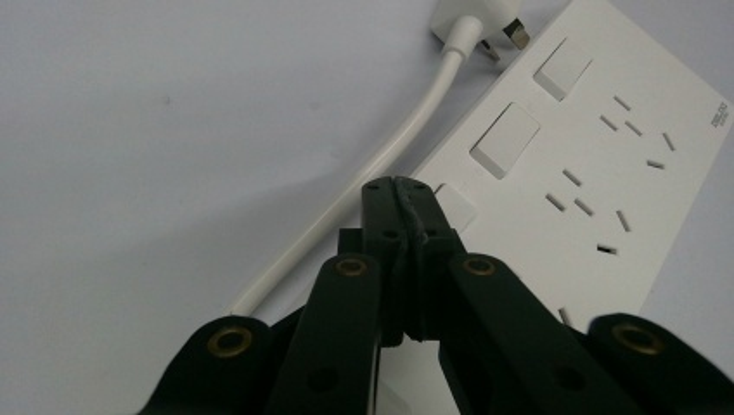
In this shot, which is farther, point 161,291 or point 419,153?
point 419,153

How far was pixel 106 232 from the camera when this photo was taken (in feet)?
0.39

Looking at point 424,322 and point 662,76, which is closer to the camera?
point 424,322

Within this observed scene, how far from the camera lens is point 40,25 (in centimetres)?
13.3

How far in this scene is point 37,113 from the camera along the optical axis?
0.408 feet

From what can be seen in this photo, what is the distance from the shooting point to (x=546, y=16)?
0.19 m

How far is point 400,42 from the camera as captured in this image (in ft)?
0.54

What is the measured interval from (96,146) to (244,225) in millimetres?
56

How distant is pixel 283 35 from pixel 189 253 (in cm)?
9.4

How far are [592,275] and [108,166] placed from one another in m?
0.16

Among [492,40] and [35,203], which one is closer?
[35,203]

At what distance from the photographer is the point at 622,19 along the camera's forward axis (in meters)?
0.16

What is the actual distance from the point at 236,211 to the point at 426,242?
76mm

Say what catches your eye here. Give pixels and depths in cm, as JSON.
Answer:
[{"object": "white plug", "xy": [476, 21], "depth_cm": 14.4}]

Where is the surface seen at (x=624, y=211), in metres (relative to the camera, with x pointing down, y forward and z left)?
(0.001, 0.131, -0.090)

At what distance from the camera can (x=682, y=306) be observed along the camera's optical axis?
0.504 ft

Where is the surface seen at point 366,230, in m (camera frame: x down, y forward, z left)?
(0.005, 0.083, 0.000)

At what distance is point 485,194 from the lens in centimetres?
12.1
